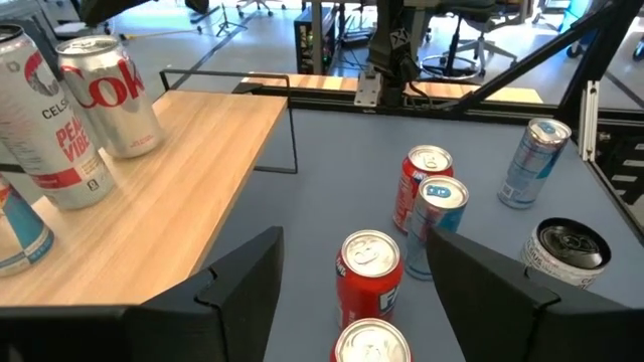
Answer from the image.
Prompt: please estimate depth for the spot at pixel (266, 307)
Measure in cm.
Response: approximately 8.5 cm

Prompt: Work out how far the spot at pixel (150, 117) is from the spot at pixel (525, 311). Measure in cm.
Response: approximately 40.4 cm

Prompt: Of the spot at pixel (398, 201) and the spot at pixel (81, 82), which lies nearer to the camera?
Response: the spot at pixel (81, 82)

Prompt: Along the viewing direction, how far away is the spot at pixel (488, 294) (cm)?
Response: approximately 7.2 cm

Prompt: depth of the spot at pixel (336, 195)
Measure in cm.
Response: approximately 55.0 cm

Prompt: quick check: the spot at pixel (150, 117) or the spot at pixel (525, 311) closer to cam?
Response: the spot at pixel (525, 311)

